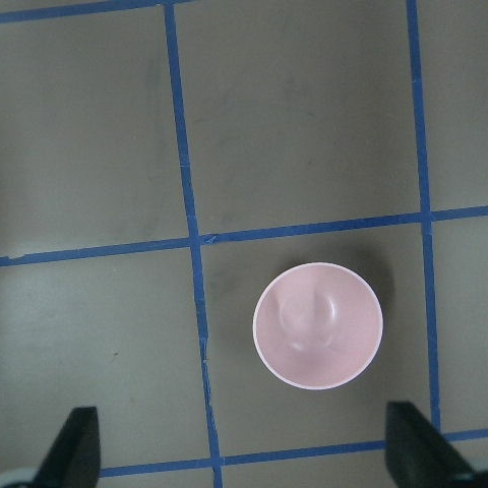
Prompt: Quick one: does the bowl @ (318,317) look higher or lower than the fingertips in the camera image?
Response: higher

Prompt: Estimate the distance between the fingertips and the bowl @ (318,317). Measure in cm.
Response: 34.3

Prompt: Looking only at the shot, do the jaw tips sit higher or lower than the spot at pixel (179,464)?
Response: higher

